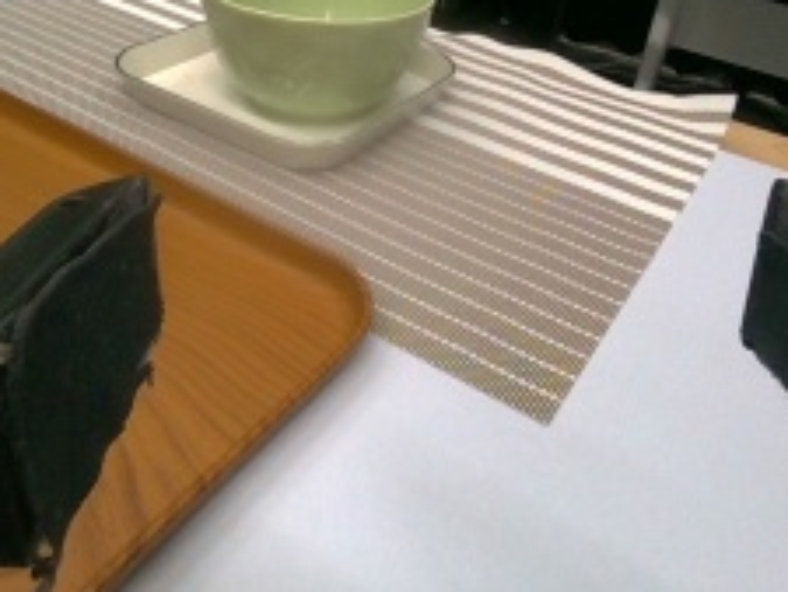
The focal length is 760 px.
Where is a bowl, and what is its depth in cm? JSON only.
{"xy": [313, 26], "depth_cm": 34.1}
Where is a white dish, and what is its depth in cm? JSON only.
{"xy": [257, 131], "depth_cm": 36.1}
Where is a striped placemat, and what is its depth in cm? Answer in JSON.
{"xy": [499, 215], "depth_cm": 34.4}
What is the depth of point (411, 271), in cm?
30.3
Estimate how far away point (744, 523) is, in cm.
21.7
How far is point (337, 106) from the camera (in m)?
0.380
